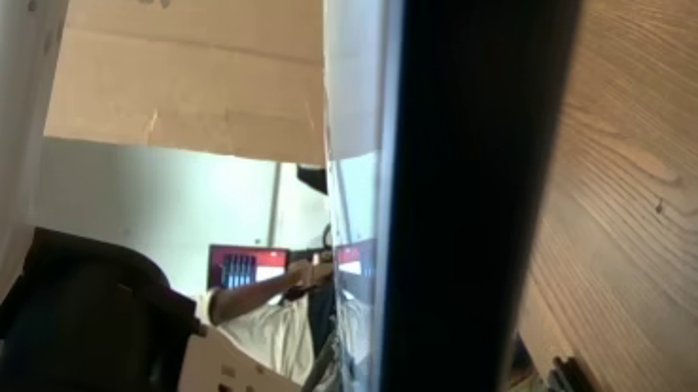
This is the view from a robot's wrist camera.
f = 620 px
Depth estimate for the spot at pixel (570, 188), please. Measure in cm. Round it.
57 cm

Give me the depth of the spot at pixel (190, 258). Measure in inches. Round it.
172 in

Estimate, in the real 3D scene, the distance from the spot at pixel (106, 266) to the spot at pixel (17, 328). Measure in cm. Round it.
5 cm

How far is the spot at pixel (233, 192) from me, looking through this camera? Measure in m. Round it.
4.33 m

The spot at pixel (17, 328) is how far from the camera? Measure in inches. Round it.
11 in

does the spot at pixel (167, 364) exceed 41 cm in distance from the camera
no

